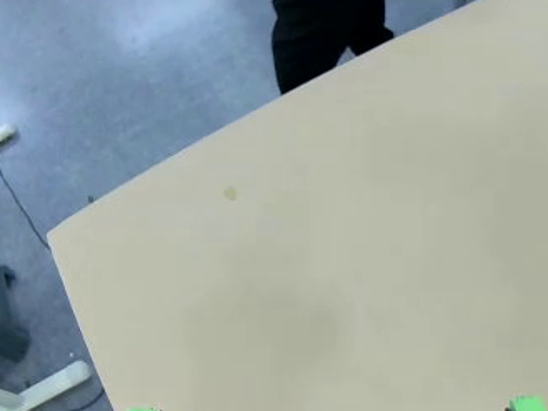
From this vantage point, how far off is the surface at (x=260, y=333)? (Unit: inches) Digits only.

27.8

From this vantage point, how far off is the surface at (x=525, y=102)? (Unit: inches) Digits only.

30.8

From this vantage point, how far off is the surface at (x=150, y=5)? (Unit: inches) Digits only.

90.7

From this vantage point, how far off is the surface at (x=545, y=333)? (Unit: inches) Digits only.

25.1

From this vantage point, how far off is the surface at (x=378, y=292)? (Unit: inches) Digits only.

27.6

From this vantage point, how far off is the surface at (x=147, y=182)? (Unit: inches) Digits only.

32.9

